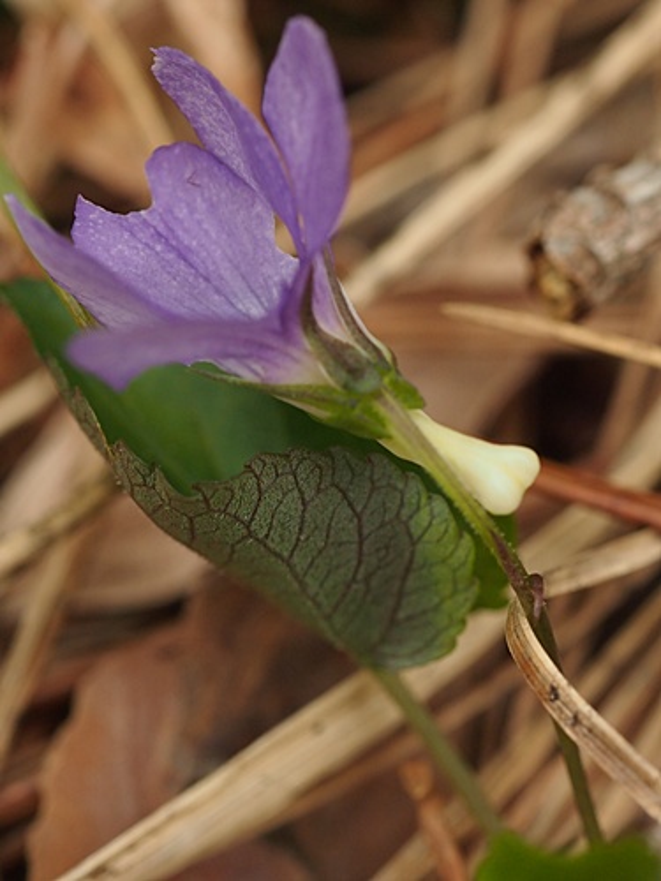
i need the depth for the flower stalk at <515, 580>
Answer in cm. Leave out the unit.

10.9

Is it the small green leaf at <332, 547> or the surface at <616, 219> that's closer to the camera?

small green leaf at <332, 547>

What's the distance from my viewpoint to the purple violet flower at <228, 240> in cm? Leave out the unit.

10.7

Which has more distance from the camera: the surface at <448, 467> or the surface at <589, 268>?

surface at <589, 268>

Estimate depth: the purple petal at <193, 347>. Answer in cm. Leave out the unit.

9.7

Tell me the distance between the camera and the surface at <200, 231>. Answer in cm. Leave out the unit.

10.7

